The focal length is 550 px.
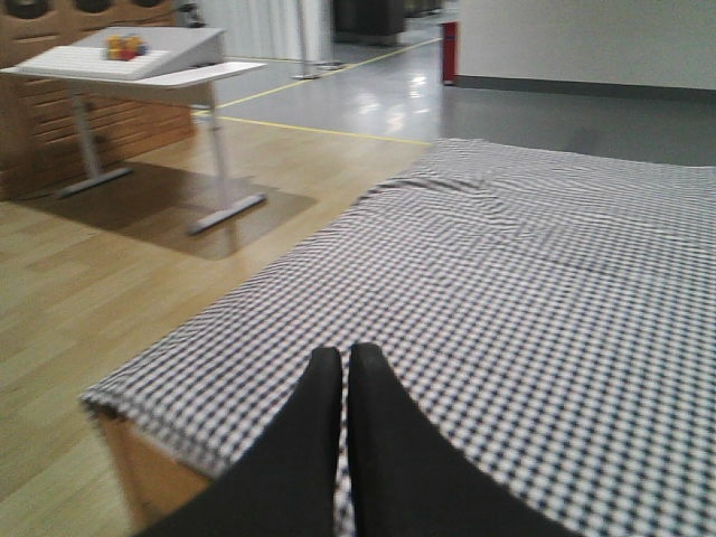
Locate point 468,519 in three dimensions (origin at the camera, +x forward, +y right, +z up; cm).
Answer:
(7.8, 1.7, -3.9)

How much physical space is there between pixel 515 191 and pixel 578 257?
0.37 m

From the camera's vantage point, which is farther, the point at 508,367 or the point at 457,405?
the point at 508,367

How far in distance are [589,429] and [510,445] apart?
108mm

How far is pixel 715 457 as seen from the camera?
657 millimetres

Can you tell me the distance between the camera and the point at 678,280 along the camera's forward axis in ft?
3.33

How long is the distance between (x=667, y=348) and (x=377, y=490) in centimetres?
90.2

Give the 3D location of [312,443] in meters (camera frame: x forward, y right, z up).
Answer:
(0.090, -0.005, -0.032)

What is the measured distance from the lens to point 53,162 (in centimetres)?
316.9

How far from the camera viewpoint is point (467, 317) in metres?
0.92

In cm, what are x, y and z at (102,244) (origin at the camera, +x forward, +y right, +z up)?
(244.5, -107.0, 0.6)

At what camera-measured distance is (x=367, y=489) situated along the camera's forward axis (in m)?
0.08

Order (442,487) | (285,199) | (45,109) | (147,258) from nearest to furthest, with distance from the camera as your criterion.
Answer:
(442,487) < (147,258) < (285,199) < (45,109)

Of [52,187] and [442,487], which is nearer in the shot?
[442,487]

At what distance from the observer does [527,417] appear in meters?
0.72

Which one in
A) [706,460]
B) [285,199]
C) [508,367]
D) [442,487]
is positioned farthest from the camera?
[285,199]

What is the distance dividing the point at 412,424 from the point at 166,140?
4033 millimetres

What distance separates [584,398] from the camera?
0.75 metres

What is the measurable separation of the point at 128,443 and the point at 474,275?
2.180 feet

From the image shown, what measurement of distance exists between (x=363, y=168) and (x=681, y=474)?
269.4 centimetres

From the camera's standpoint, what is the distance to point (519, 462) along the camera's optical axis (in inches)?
25.87

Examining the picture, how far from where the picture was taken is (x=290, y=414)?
10.0 centimetres

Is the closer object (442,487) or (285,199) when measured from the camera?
(442,487)
